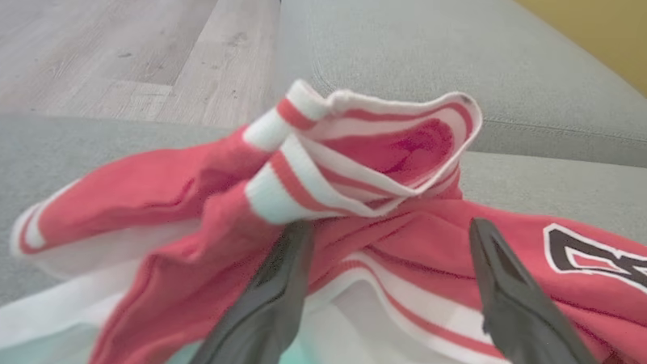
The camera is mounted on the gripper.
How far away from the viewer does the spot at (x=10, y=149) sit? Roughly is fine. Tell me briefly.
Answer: The depth of the spot at (x=10, y=149) is 9 in.
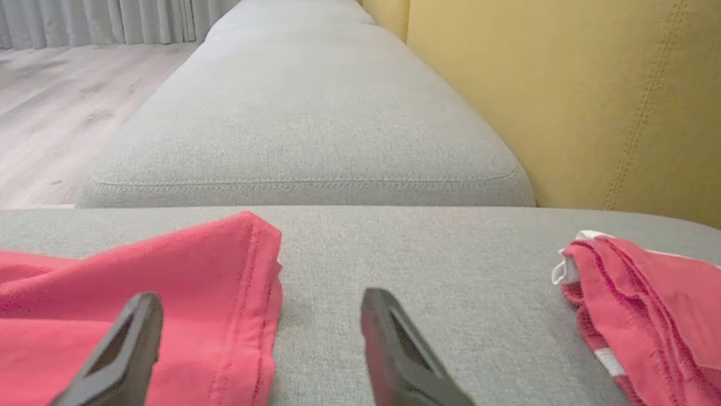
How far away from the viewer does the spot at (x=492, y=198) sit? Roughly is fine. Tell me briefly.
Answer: The depth of the spot at (x=492, y=198) is 24 in.
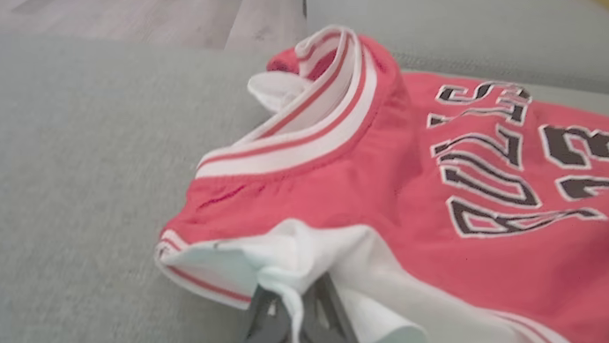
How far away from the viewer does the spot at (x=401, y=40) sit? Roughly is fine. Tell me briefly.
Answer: The depth of the spot at (x=401, y=40) is 23 in.
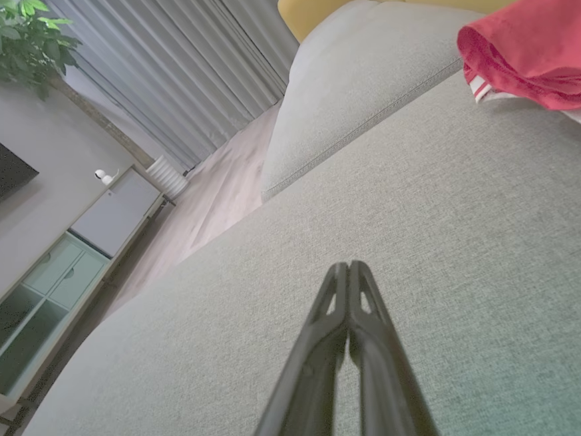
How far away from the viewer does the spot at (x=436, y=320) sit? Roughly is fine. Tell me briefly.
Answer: The depth of the spot at (x=436, y=320) is 6 in.
